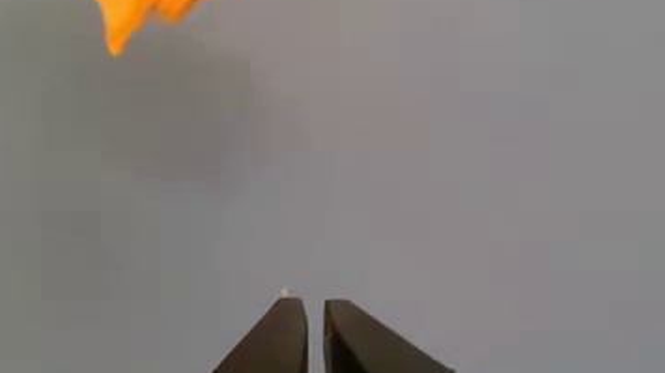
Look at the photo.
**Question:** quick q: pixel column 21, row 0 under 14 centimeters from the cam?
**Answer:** no

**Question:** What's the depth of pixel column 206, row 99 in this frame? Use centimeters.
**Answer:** The depth is 25.3 centimeters.

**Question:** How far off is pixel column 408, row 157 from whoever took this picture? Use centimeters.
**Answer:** The depth is 24.5 centimeters.

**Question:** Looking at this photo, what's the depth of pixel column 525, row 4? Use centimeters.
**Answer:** That's 27.3 centimeters.

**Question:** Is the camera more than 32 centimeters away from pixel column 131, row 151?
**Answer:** no

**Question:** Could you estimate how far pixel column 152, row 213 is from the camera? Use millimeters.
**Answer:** Somewhere near 231 millimeters.

